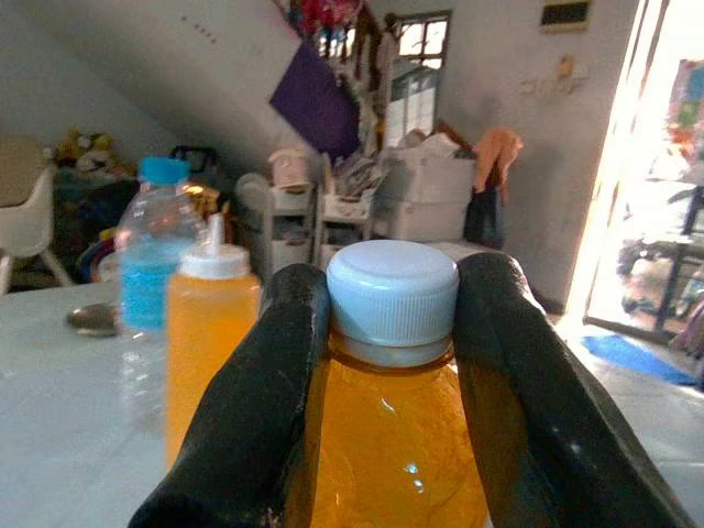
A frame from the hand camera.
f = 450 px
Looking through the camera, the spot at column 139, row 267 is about 0.327 metres away.
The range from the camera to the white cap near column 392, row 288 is 0.083 metres.
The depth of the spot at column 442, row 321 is 0.087 metres.
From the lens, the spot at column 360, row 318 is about 0.085 metres away.
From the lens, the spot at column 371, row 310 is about 0.084 metres away.
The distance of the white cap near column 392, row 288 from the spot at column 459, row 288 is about 0.017 metres.
